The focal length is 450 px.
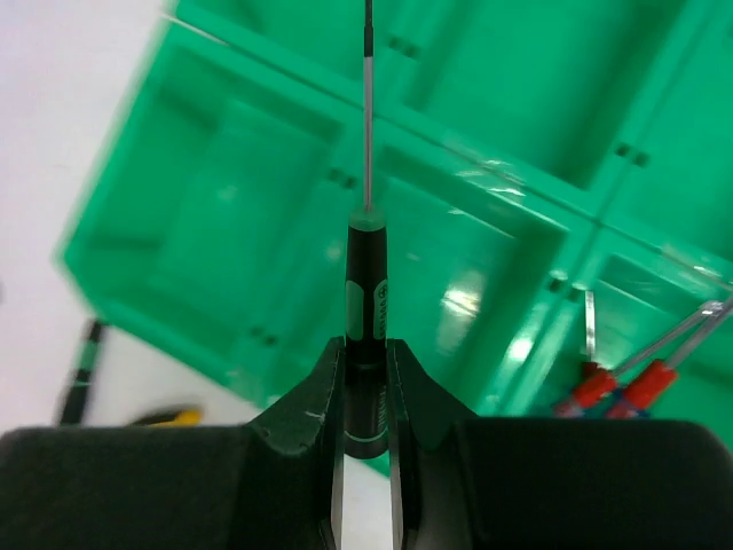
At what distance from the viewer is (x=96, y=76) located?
0.317m

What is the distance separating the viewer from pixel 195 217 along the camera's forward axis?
309mm

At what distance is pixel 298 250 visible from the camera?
0.745ft

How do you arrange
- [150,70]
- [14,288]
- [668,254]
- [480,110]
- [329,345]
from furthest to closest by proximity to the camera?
[14,288] > [480,110] > [150,70] > [668,254] > [329,345]

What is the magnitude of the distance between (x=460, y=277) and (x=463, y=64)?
13.8cm

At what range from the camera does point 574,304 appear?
0.214 m

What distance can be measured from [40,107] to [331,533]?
377mm

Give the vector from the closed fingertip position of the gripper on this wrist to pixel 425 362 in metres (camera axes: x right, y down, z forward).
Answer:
(0.037, 0.032, 0.148)

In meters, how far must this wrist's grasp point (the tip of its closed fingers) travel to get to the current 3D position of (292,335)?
0.088

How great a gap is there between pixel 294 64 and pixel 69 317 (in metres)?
0.245

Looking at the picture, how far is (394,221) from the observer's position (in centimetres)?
29.4

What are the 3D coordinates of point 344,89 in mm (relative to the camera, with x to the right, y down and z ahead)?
(-14, -94, 225)

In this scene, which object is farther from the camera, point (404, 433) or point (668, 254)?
point (668, 254)

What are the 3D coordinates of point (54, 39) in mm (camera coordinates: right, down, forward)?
(-228, -171, 320)

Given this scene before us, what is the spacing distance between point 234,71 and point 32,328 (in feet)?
0.808

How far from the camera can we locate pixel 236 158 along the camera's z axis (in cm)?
30.6

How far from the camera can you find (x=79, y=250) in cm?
24.0

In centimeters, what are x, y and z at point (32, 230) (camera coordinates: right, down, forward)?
(-24.7, -3.4, 32.4)

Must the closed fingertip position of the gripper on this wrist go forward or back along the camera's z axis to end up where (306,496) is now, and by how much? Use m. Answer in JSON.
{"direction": "back", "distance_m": 0.096}

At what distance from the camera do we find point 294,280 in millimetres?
227

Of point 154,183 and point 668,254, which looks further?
point 154,183

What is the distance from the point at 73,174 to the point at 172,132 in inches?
4.52

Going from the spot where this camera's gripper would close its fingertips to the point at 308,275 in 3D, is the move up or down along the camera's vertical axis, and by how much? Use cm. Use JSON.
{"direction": "up", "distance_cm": 2.5}

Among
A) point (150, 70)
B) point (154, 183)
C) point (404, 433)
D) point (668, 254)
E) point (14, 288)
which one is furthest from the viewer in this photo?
point (14, 288)

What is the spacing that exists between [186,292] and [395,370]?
9.45 inches

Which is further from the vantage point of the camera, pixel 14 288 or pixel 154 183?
pixel 14 288

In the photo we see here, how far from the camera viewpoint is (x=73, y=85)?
12.57 inches
